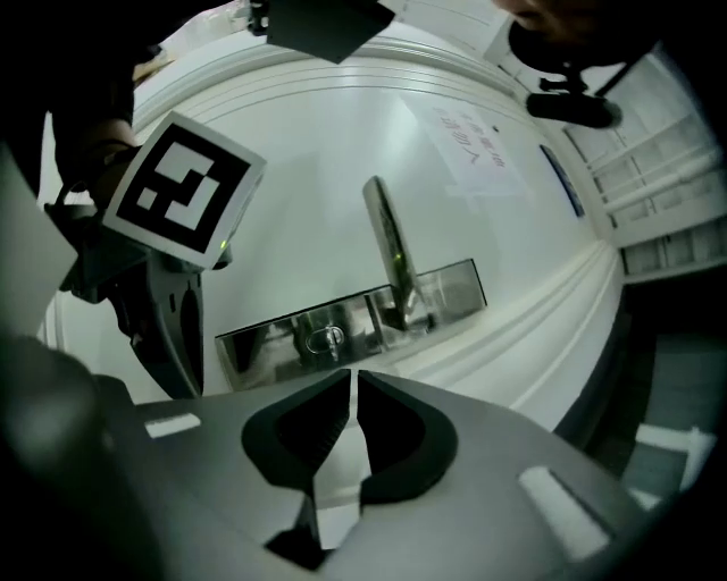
For this image, determine the depth of pixel (519, 243).
A) 14.0 cm
B) 58.9 cm
C) 22.6 cm
D) 36.5 cm
C

Estimate the camera's range to pixel (299, 163).
A) 33.2 cm
B) 20.3 cm
C) 12.4 cm
D) 7.6 cm
B

Pixel (284, 201) is less than 30 cm from camera, true?
A) No
B) Yes
B

depth of pixel (461, 246)
A) 20.9 cm
B) 31.1 cm
A

Pixel (312, 323) and pixel (502, 183): how much farther off is the second one?
A) 7.8 cm
B) 11.3 cm
C) 5.4 cm
A

For this image, determine the depth of pixel (448, 191).
A) 22.2 cm
B) 44.5 cm
C) 89.1 cm
A

Pixel (448, 191) and pixel (312, 323): distance?
A) 86.6 cm
B) 25.9 cm
C) 47.4 cm
D) 14.2 cm
B

